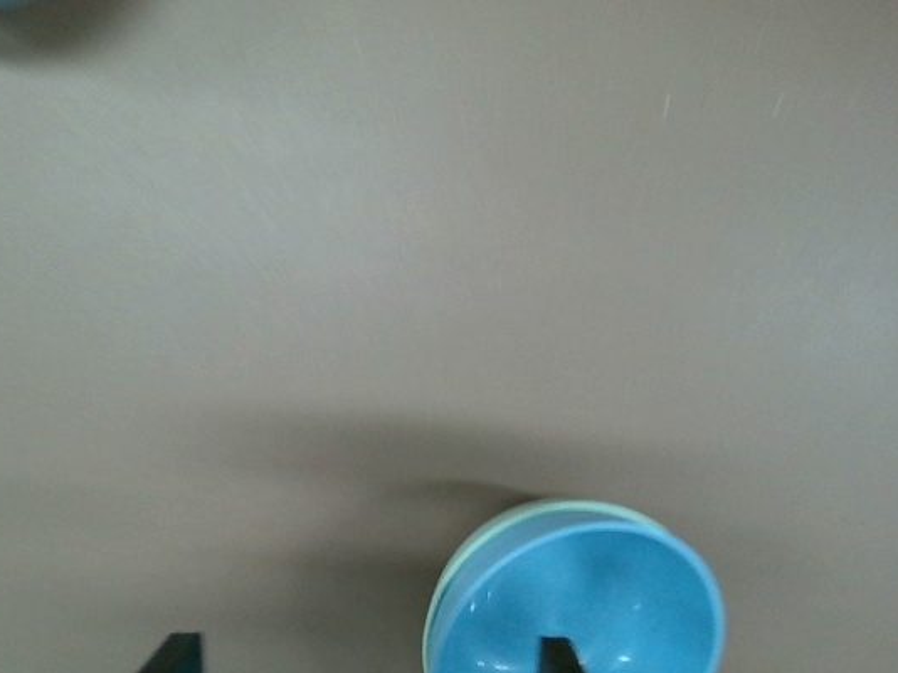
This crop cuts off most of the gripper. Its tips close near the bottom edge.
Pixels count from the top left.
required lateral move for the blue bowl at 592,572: Right
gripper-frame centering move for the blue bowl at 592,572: 10.1 cm right, then 3.4 cm down
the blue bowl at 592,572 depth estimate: 32.9 cm
